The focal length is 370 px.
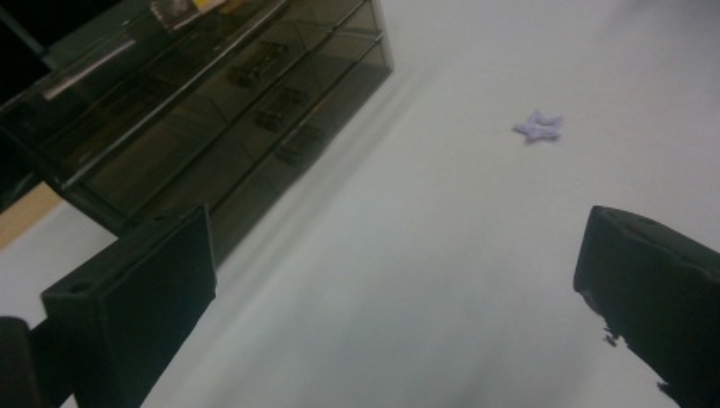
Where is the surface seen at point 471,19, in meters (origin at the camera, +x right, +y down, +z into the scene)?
(0.101, -0.169, 0.335)

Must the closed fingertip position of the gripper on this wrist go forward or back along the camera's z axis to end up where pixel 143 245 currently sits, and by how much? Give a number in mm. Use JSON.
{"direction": "back", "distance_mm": 44}

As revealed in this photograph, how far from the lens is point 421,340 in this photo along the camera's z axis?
18.6 cm

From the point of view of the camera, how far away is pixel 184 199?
0.207 meters

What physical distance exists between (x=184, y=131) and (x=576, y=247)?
216mm

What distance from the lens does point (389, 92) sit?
30.4 centimetres

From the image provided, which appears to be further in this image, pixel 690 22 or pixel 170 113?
pixel 690 22

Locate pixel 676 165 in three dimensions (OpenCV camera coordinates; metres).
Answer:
(0.178, -0.022, 0.206)

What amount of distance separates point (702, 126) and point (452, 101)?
15.0 centimetres

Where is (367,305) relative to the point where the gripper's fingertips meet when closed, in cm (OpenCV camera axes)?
(-0.5, 4.8, 9.0)

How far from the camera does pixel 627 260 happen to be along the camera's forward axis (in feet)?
0.241

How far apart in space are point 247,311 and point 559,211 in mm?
190

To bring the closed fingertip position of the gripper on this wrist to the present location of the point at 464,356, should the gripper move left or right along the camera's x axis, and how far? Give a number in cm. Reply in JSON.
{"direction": "right", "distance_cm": 4.1}

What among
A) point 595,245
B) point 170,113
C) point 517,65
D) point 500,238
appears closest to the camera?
point 595,245

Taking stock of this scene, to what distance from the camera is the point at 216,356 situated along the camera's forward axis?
20.8 centimetres

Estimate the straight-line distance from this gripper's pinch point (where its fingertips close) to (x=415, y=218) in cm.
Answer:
11.7

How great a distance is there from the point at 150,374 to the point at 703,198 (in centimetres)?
25.4

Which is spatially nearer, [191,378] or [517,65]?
[191,378]

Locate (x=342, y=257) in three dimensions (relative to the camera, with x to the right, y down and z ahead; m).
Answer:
(-0.011, 0.032, 0.225)

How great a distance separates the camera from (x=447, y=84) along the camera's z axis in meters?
0.293

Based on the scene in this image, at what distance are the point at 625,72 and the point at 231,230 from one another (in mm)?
291

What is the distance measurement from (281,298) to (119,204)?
98 millimetres

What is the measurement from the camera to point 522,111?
0.257m

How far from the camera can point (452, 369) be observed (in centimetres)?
17.5

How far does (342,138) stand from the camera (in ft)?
0.936

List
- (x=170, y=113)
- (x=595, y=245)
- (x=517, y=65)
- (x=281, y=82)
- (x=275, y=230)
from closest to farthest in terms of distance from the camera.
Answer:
(x=595, y=245), (x=170, y=113), (x=281, y=82), (x=275, y=230), (x=517, y=65)

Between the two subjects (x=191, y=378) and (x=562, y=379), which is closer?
(x=562, y=379)
